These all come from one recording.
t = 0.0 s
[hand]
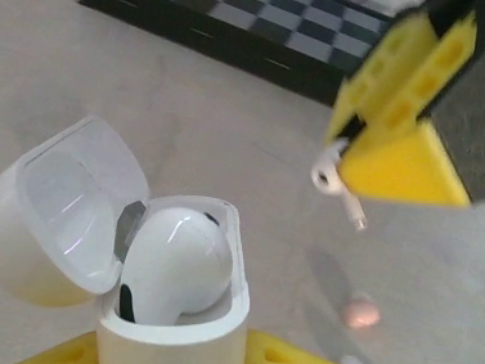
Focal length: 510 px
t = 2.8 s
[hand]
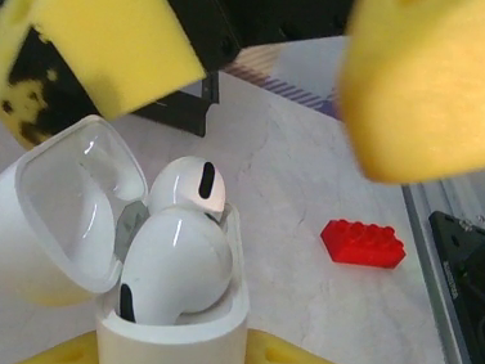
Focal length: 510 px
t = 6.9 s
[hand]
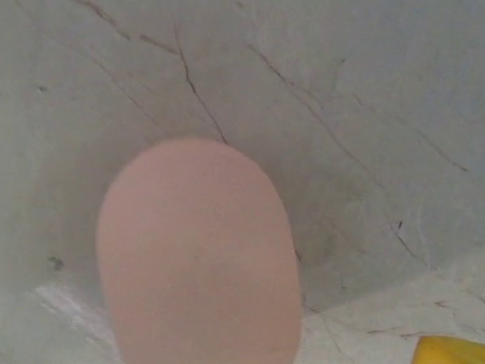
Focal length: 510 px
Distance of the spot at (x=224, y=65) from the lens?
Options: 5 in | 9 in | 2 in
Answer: 5 in
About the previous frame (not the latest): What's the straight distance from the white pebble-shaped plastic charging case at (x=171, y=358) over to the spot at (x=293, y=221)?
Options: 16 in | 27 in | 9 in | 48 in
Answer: 16 in
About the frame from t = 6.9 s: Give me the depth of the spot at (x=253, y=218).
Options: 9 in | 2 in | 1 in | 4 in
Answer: 4 in
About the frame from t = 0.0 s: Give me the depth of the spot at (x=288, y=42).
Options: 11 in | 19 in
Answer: 19 in
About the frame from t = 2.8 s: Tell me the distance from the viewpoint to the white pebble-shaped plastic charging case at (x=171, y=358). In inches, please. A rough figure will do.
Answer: 2 in
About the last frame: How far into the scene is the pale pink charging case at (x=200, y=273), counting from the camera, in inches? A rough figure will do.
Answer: 4 in
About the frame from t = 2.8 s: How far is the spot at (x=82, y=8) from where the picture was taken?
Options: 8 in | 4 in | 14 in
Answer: 4 in
